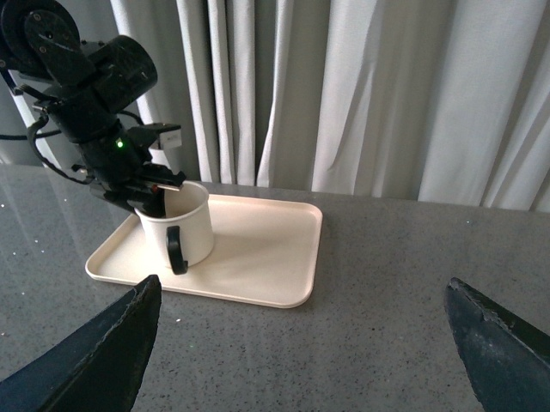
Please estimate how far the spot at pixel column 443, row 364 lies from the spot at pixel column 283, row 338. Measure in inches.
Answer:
6 in
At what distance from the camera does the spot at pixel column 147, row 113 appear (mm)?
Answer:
608 mm
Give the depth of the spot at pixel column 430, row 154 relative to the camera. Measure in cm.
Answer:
55 cm
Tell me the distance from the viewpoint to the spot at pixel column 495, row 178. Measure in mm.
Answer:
543 mm
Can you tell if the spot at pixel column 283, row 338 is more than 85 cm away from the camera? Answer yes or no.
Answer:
no
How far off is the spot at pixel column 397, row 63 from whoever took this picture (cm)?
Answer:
48 cm
